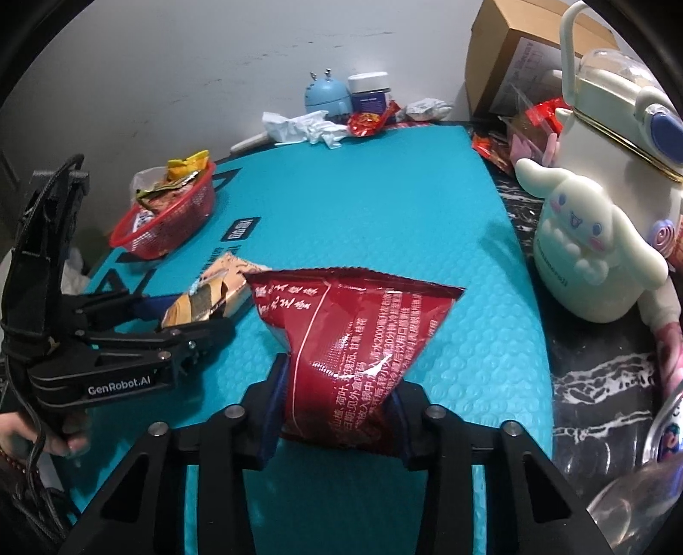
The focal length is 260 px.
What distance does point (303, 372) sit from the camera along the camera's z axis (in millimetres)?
92

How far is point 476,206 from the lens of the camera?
0.645 feet

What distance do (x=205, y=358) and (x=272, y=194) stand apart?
211 millimetres

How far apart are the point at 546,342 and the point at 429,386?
0.281ft

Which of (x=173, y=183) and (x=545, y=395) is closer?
(x=545, y=395)

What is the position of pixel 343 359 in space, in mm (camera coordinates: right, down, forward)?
(1, 29, 92)

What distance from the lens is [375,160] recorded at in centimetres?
29.9

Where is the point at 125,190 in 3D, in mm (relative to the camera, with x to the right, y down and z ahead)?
(-764, -325, 667)

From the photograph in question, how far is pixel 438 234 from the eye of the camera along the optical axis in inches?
7.40

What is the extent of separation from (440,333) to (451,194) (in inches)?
5.53

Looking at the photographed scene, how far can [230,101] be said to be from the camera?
1.466 feet

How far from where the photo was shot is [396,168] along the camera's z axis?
0.901 feet

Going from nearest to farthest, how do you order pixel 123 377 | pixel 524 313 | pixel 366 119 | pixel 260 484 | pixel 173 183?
pixel 123 377, pixel 260 484, pixel 524 313, pixel 173 183, pixel 366 119

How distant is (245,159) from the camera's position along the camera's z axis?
44.5 centimetres

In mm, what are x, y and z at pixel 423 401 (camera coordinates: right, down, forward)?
(29, 43, 82)

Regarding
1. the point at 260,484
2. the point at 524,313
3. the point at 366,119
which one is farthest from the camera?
the point at 366,119

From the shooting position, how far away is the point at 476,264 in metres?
0.159

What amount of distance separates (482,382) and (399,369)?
0.059 m

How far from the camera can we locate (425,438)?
6.5 centimetres

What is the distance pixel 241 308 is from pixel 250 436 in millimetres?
136

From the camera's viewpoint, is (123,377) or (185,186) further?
(185,186)

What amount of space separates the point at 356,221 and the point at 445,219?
2.98 inches

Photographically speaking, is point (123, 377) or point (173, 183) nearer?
point (123, 377)
